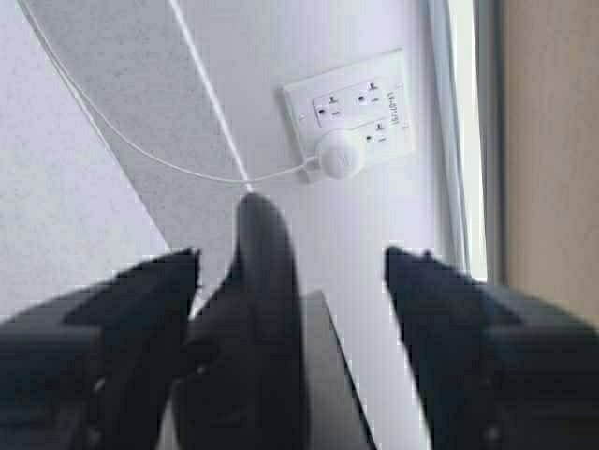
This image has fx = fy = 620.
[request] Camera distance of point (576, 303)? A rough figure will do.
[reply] 52 centimetres
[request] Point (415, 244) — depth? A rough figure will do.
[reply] 57 centimetres
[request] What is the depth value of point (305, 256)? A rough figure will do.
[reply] 55 centimetres
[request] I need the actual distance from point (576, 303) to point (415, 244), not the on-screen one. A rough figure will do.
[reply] 14 centimetres
